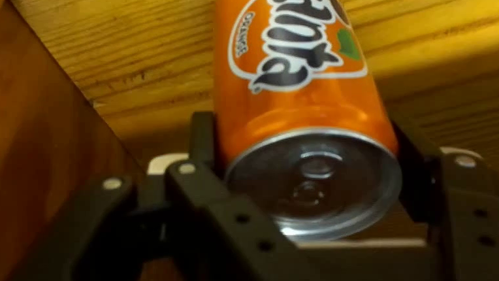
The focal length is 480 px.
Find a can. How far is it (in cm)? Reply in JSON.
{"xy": [305, 131], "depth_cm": 13.3}
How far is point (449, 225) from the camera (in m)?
0.09
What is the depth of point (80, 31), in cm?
22.2
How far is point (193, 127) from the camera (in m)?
0.15
